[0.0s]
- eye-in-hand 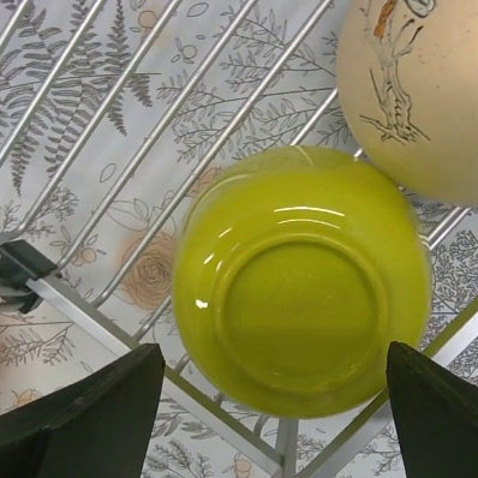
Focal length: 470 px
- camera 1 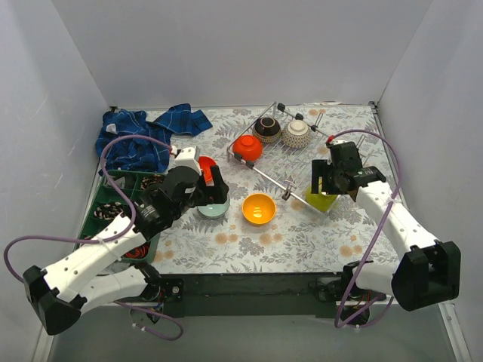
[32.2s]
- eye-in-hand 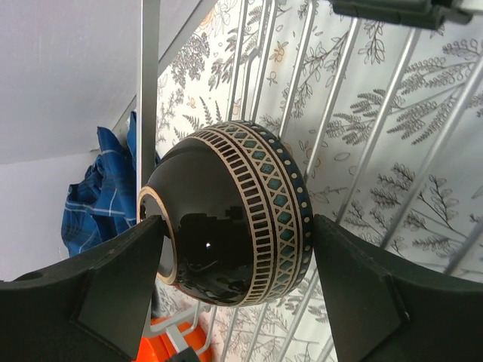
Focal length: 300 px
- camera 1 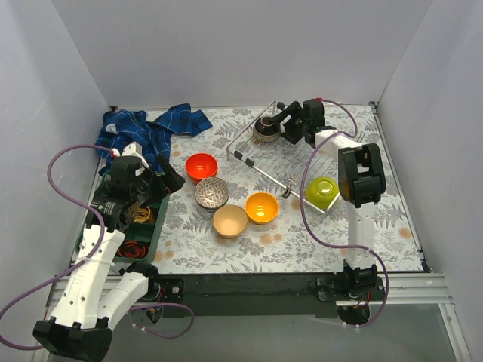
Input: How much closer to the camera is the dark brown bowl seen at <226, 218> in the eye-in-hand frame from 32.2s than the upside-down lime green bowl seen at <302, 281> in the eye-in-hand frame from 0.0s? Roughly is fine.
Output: 3cm
